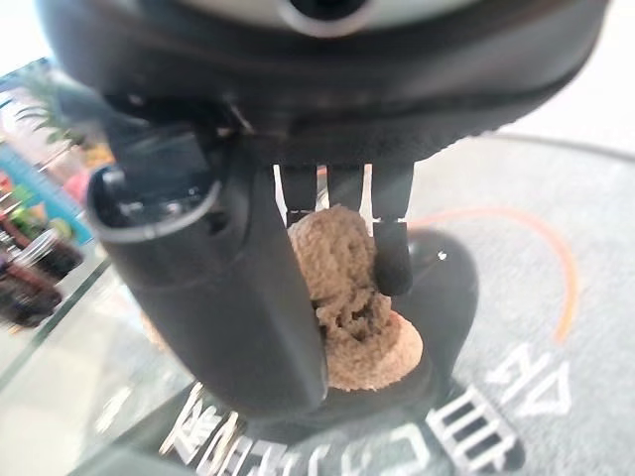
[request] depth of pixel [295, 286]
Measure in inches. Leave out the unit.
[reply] 2.9
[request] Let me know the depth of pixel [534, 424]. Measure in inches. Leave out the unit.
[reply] 4.0
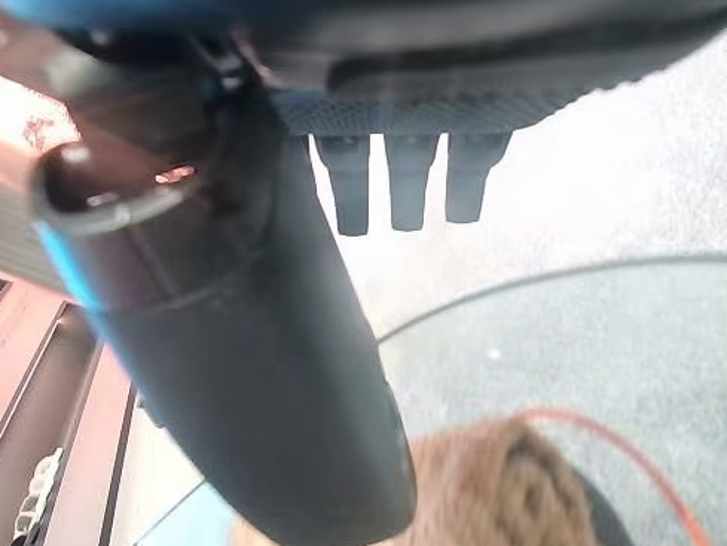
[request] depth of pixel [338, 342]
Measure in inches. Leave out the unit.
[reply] 2.8
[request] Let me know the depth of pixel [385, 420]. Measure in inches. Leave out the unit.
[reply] 3.4
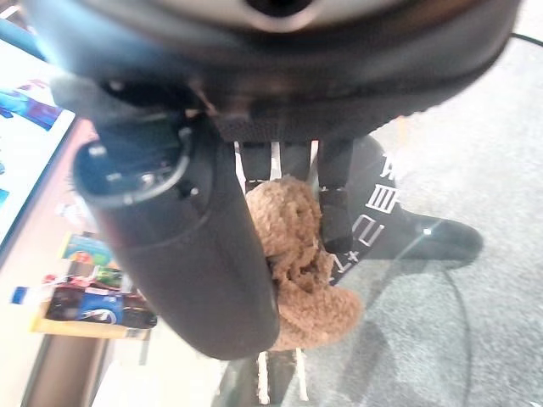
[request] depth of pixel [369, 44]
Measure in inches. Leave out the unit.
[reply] 1.7
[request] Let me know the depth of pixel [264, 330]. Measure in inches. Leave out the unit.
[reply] 3.3
